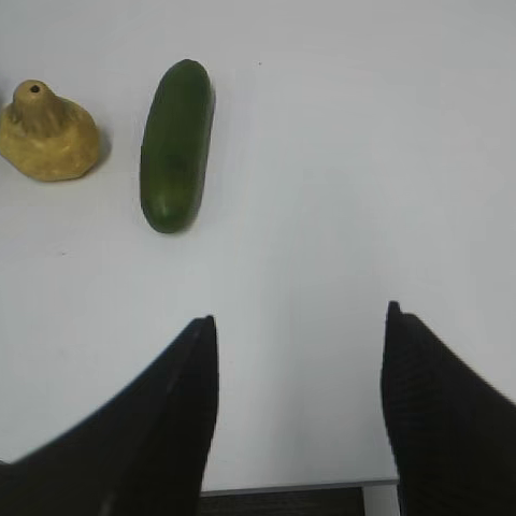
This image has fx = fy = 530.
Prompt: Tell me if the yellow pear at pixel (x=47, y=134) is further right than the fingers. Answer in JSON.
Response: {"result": false}

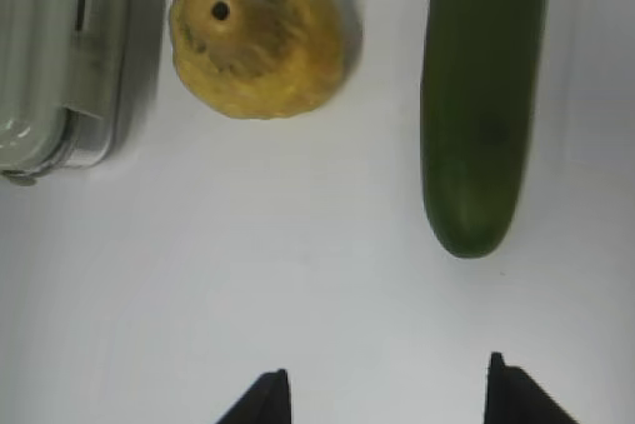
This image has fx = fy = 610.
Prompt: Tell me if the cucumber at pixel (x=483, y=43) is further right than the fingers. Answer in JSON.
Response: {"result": true}

